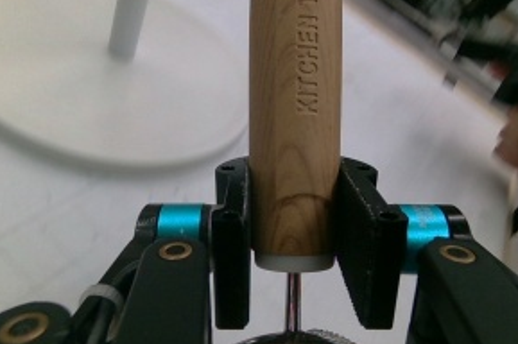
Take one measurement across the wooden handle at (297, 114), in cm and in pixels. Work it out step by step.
Actual size: about 2.0 cm
Endpoints: (249, 114), (338, 115)
Size in pixels = sqrt((338 - 249)^2 + (115 - 114)^2) = 89 px
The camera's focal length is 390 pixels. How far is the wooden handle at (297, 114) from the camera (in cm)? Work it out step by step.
Depth = focal length * actual size / size in pixels = 390 * 2.0 / 89 = 8.8 cm
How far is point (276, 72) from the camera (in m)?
0.084
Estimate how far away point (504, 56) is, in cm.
35.5
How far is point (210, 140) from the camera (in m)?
0.260
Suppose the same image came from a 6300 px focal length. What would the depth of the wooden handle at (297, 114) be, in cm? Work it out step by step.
Depth = focal length * actual size / size in pixels = 6300 * 2.0 / 89 = 141.6 cm
